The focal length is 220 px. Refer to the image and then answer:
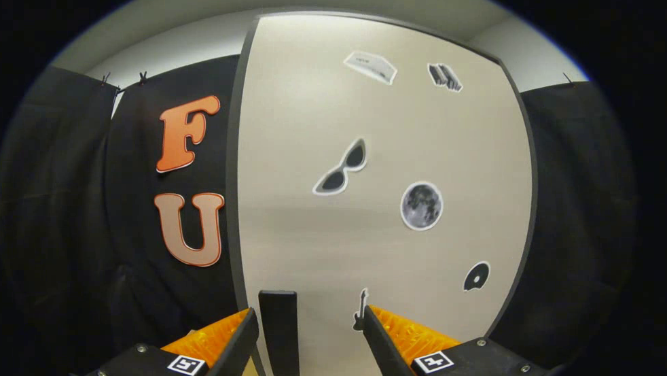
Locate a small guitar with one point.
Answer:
[360, 313]

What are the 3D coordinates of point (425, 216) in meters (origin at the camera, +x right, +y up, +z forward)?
(0.095, -0.030, 0.213)

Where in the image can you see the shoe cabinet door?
[347, 237]

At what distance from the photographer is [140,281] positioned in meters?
0.585

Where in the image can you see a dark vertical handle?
(279,332)

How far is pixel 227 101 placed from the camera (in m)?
0.720

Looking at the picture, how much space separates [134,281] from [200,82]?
1.011 m

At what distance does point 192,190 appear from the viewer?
0.660 metres

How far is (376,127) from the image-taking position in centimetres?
20.9

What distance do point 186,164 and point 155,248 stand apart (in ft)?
1.324

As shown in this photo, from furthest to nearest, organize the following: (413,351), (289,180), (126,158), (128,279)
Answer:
(126,158) → (128,279) → (289,180) → (413,351)

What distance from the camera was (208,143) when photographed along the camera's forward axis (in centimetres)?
68.7

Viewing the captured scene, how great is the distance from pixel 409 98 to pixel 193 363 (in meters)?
0.291

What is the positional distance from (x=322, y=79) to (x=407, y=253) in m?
0.219

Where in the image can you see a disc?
(476, 277)

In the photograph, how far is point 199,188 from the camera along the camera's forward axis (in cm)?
66.2

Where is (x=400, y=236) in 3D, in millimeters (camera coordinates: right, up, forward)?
(67, -53, 209)

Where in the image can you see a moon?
(421, 205)

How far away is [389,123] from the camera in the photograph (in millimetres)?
211

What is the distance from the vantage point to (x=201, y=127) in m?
0.692

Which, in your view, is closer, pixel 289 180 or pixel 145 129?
pixel 289 180

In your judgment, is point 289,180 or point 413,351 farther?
point 289,180
